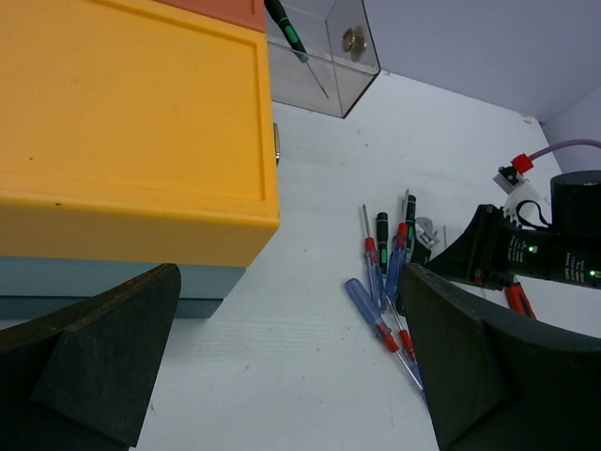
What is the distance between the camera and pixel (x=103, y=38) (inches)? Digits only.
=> 8.3
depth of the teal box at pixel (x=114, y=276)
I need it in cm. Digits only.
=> 25.4
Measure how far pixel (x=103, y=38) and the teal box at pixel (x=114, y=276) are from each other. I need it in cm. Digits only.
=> 15.1
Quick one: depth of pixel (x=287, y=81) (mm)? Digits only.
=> 334
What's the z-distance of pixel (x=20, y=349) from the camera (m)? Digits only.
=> 0.066
